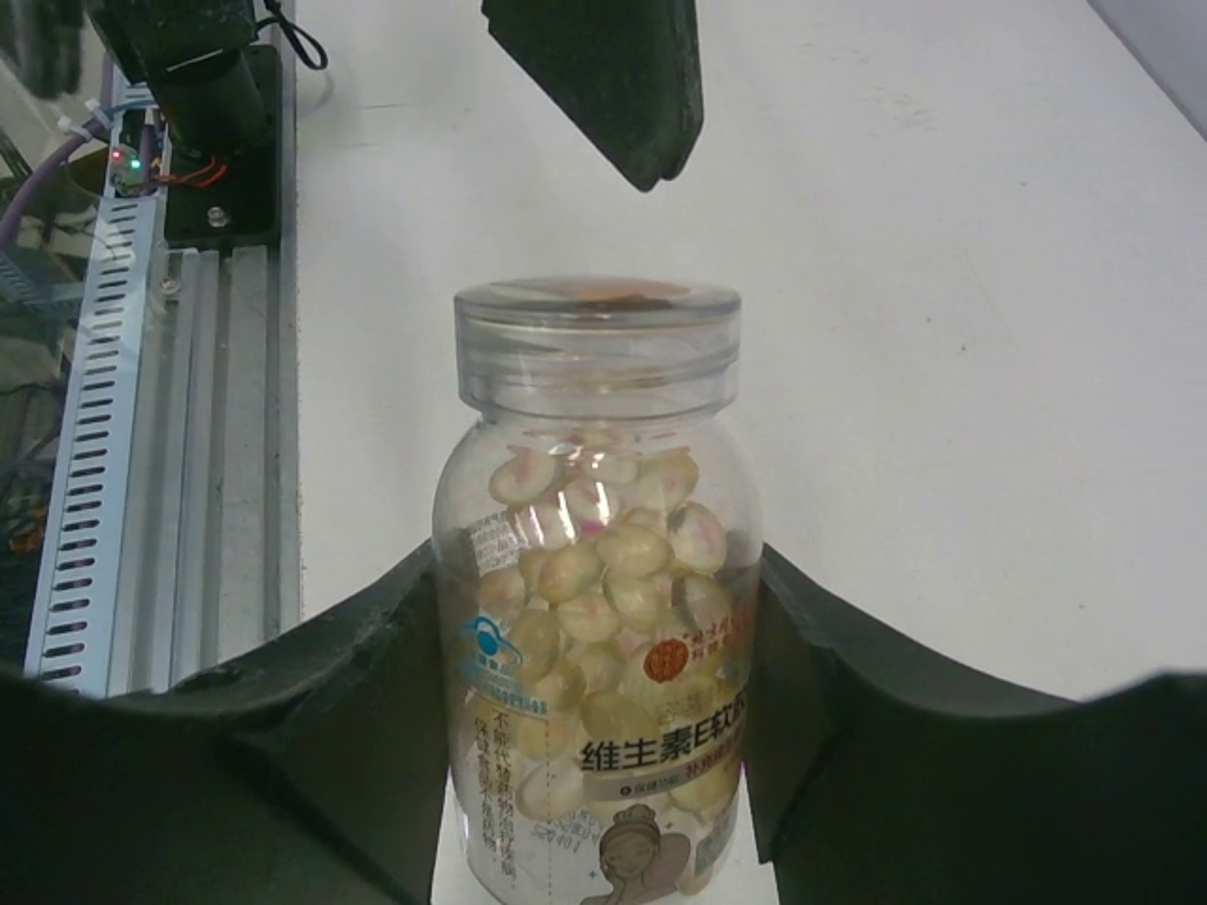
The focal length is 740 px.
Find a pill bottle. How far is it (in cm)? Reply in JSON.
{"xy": [596, 536], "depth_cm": 9.1}
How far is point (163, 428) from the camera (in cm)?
41.0
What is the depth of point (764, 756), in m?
0.111
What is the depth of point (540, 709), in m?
0.097
